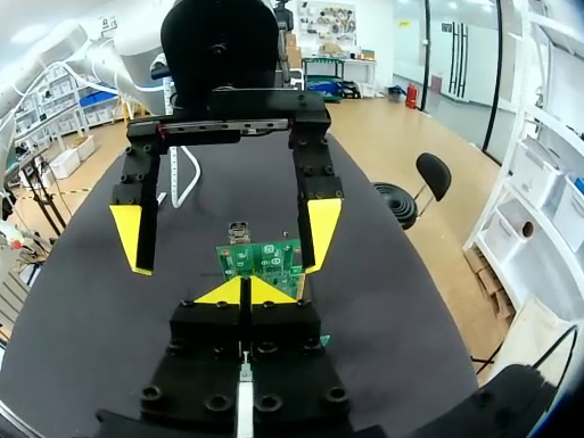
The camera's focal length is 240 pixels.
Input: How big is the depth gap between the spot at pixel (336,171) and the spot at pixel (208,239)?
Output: 16.4 centimetres
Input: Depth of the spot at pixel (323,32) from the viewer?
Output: 295.3 centimetres
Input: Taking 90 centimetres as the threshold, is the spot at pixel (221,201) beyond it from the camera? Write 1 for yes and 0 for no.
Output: 0
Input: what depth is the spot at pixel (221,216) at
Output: 41.0 centimetres
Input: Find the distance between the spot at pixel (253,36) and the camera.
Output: 9.9 centimetres
